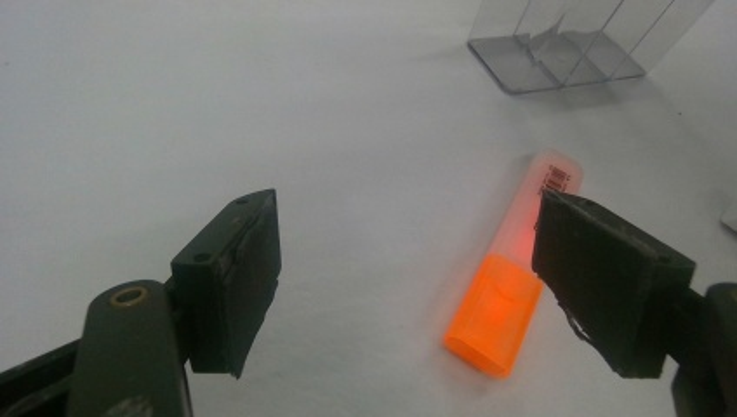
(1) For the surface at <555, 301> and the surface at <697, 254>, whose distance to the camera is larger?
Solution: surface at <697, 254>
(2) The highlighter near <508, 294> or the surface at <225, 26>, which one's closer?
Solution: highlighter near <508, 294>
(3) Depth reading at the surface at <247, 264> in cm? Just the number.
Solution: 7.4
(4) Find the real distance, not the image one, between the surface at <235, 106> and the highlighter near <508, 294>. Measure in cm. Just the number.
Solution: 15.6
